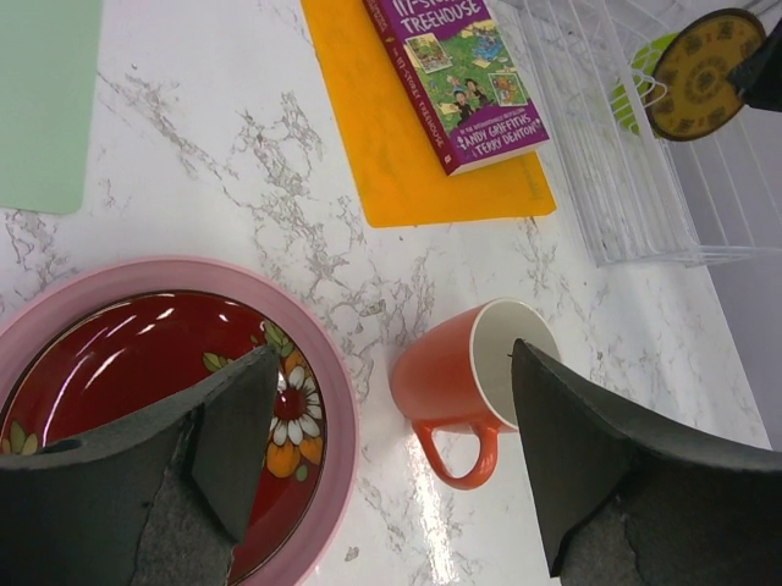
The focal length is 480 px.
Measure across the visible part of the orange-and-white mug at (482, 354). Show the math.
Physical size ≈ 11.7 cm
Opposite edges: (424, 451), (515, 300)
Size in pixels = √((515 - 424)² + (451 - 300)²) = 176 px
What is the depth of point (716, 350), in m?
0.677
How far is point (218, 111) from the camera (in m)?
0.343
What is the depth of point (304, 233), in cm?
35.4
